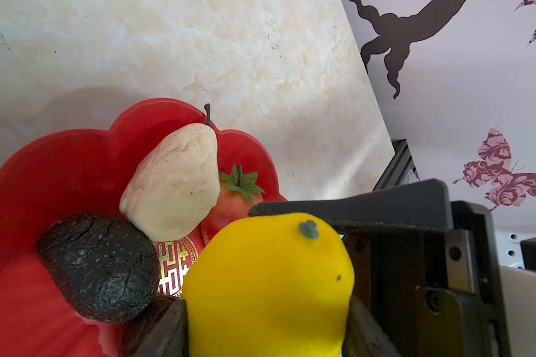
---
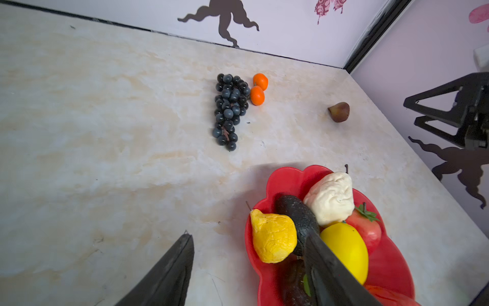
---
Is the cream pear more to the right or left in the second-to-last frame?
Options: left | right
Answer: left
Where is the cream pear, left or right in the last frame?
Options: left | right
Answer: right
